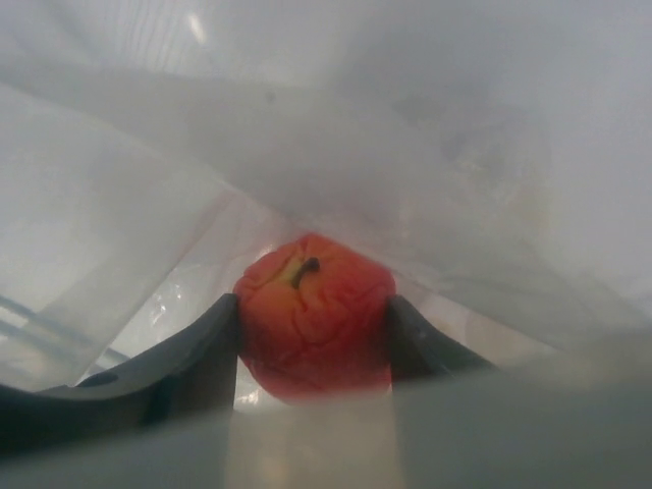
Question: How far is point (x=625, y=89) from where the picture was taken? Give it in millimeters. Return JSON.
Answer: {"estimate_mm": 159}

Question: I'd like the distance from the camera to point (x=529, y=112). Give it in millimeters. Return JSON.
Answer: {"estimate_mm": 165}

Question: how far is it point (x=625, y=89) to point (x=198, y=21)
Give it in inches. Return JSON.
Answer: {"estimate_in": 6.9}

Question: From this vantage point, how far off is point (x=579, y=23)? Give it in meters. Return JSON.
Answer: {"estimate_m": 0.152}

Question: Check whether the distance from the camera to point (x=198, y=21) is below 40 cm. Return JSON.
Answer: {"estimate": true}

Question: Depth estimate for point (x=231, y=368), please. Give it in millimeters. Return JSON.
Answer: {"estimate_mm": 118}

